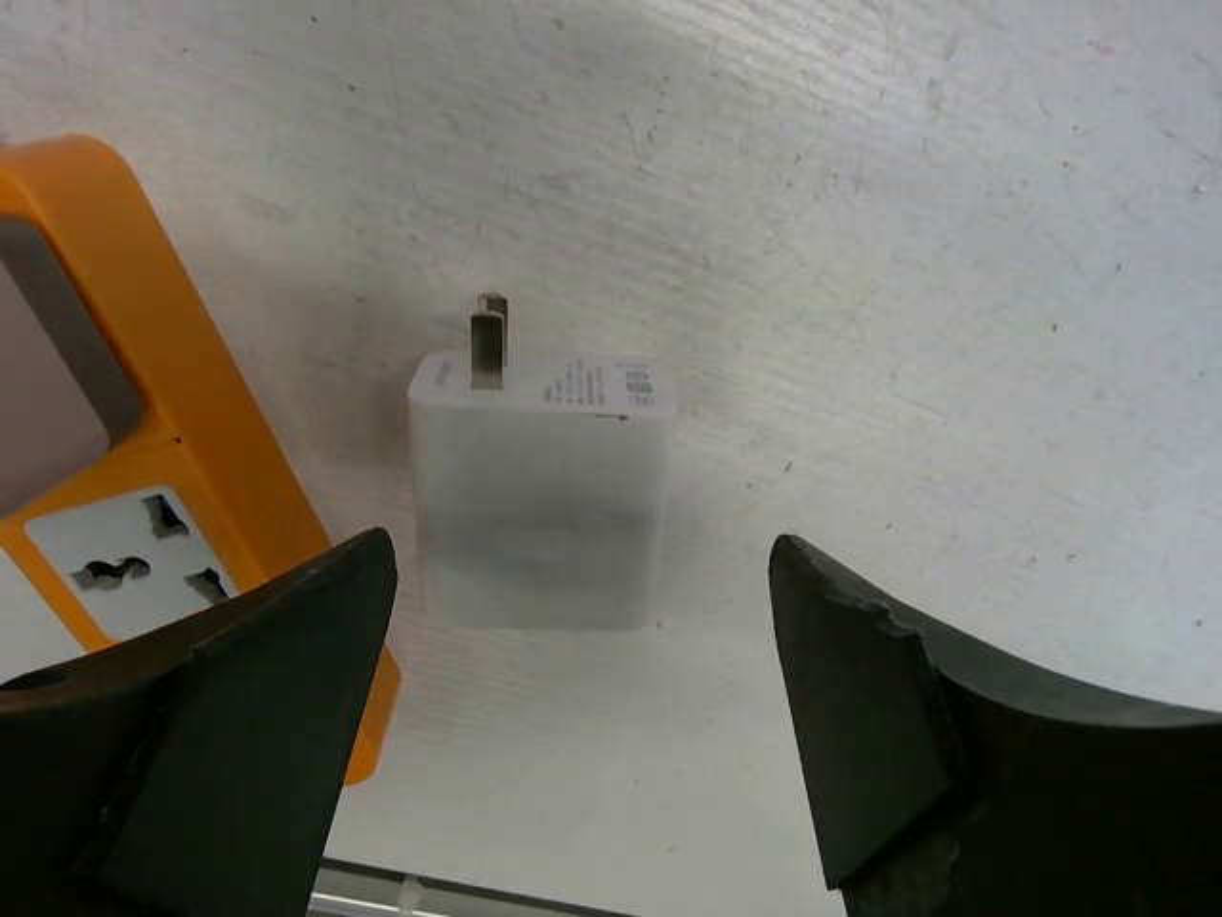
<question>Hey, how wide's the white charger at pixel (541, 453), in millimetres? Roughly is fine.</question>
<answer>52 mm</answer>
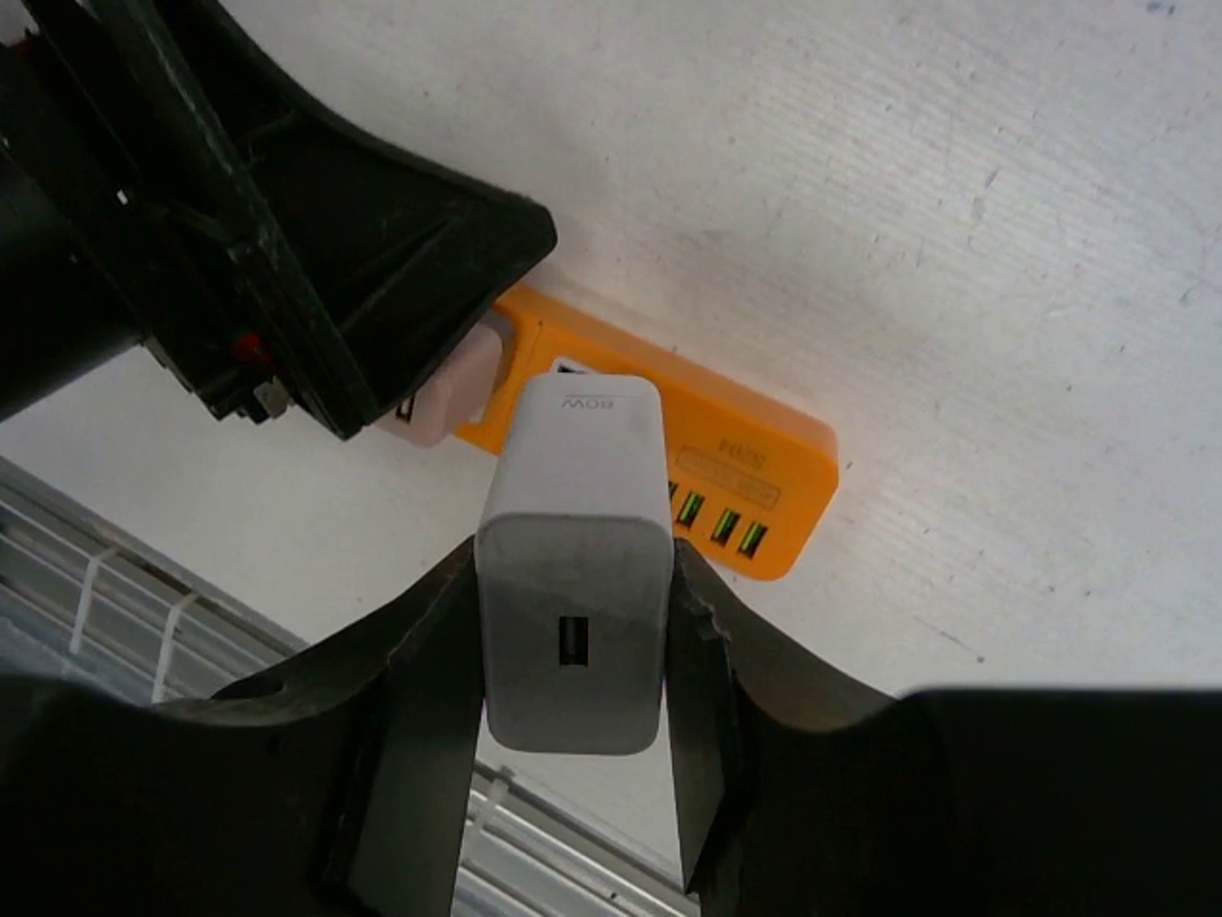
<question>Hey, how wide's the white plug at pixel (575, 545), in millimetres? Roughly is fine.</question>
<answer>32 mm</answer>
